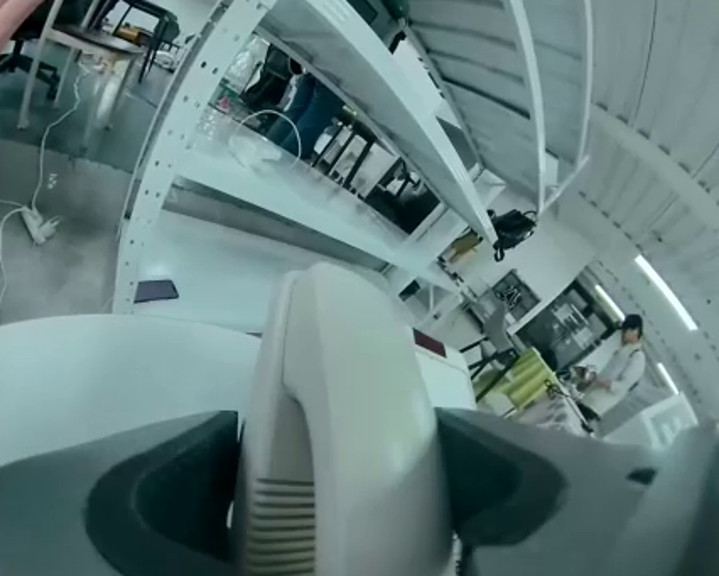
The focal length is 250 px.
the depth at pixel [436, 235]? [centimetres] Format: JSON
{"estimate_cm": 210.3}
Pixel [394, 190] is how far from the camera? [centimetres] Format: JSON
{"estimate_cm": 273.1}
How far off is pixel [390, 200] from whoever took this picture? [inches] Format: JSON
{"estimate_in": 107.3}
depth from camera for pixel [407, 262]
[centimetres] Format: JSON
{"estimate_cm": 113.6}
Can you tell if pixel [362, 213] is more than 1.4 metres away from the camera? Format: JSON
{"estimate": false}
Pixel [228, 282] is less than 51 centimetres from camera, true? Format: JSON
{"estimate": false}
